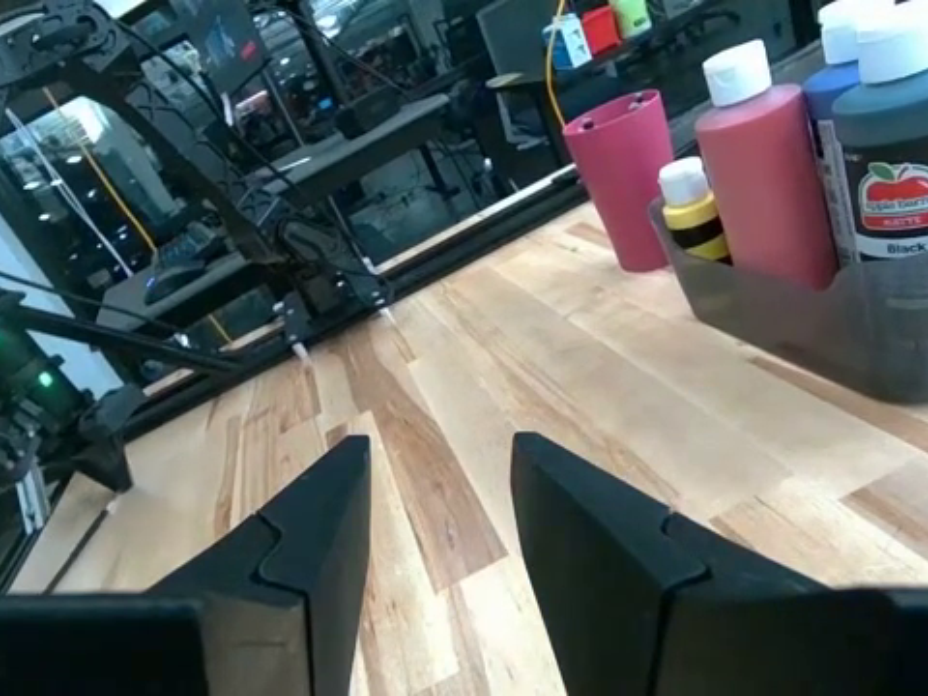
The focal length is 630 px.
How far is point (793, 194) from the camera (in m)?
0.311
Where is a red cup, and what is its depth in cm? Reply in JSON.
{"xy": [617, 138], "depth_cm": 47.3}
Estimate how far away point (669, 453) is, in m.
0.338
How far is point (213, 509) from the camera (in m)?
0.518
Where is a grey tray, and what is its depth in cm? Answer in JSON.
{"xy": [892, 331], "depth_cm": 27.9}
